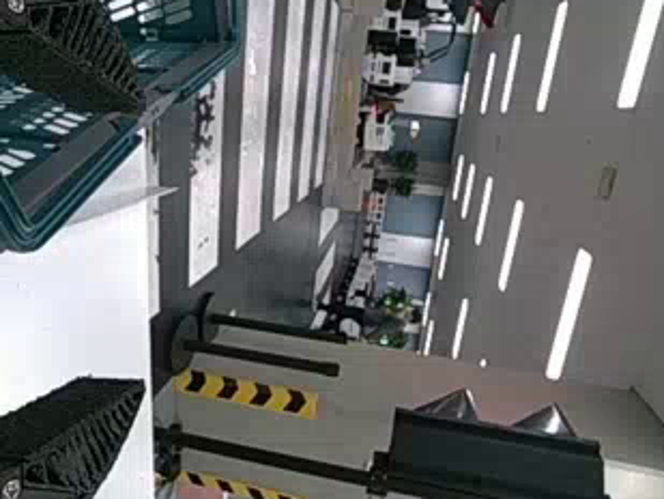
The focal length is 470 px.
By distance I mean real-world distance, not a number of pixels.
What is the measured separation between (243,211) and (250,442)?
5.036 feet

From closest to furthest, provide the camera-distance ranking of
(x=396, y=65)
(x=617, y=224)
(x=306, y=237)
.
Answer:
1. (x=617, y=224)
2. (x=306, y=237)
3. (x=396, y=65)

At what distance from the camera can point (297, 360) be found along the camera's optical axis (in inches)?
96.28

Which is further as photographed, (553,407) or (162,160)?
(162,160)

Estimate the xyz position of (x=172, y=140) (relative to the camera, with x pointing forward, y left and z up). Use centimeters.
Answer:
(215.4, 74.6, 50.9)

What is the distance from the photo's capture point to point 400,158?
13.573 m

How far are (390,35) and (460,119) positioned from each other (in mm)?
5234

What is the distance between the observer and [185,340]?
2517 mm

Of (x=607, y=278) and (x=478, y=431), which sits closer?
(x=478, y=431)

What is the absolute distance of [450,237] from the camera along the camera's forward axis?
1219.0 centimetres

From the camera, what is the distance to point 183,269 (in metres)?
2.472

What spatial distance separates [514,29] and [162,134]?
7999mm

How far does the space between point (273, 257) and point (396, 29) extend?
592.5 cm

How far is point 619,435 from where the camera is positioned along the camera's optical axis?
97.85 inches

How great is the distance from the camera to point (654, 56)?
329.8 centimetres

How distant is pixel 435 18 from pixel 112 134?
11.676 meters

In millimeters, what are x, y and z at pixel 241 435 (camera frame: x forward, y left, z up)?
(2600, 507, -1043)

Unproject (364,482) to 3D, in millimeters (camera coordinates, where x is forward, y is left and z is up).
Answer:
(1621, -111, -810)

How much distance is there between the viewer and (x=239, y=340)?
3.121 m

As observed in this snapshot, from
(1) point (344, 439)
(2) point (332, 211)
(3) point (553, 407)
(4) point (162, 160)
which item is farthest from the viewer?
(2) point (332, 211)

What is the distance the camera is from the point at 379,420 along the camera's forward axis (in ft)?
8.071

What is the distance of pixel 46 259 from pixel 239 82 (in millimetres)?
2655

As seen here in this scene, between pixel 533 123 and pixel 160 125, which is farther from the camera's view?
pixel 533 123
